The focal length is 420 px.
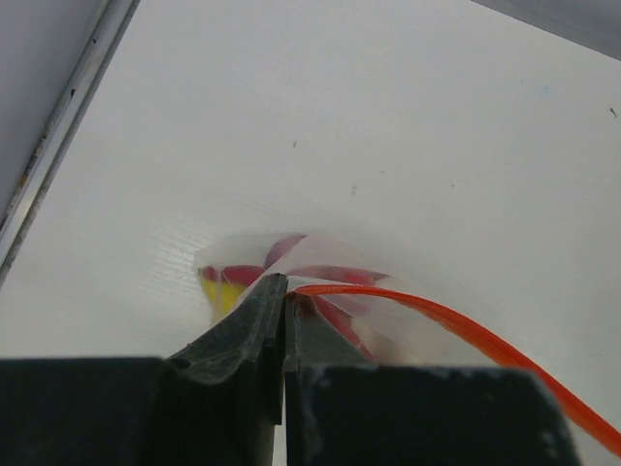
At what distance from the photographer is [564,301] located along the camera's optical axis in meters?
0.43

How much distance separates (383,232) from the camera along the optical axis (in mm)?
410

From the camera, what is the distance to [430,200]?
42.5 centimetres

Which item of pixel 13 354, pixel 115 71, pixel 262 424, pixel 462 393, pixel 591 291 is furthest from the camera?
pixel 591 291

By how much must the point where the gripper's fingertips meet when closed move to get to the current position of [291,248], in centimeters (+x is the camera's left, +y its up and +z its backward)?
(0.9, 0.4, -24.2)

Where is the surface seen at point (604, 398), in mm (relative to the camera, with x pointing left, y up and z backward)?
(-287, -162, -412)

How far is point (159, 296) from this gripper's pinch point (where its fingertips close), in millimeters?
250

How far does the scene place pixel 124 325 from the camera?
1.160ft

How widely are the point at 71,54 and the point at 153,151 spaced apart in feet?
0.41

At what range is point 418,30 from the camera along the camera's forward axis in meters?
0.46

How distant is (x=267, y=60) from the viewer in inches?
16.81

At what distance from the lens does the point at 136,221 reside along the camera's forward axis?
0.37 m

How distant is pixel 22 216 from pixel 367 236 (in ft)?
1.02

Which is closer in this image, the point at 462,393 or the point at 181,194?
the point at 462,393

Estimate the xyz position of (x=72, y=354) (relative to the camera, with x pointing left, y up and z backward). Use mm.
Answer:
(199, -102, -342)

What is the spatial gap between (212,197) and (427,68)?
0.881 ft

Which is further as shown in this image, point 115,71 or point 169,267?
point 115,71

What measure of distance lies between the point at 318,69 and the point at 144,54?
0.569 ft

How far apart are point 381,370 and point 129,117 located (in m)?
0.42

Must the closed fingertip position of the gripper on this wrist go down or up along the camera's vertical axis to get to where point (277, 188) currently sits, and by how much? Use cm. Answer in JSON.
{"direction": "up", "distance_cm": 6.0}

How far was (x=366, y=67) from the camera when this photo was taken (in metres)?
0.44

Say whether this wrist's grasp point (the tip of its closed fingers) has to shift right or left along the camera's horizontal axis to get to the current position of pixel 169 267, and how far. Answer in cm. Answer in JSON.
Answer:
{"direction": "left", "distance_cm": 11.7}

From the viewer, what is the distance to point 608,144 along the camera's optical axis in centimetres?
47.7

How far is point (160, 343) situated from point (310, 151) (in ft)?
0.73

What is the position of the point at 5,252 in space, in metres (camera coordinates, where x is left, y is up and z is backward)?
(0.265, -0.017, -0.355)

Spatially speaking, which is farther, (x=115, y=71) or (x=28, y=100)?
(x=115, y=71)

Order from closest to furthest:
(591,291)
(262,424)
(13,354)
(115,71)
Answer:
(262,424) → (13,354) → (115,71) → (591,291)
